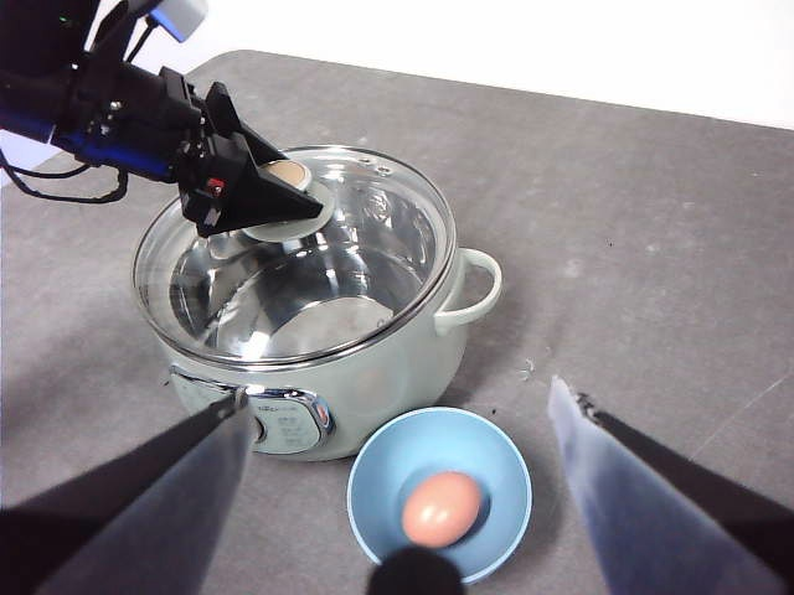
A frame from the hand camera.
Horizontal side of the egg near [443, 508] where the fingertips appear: left
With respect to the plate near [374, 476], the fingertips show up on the right side of the frame.
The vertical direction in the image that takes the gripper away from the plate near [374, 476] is up.
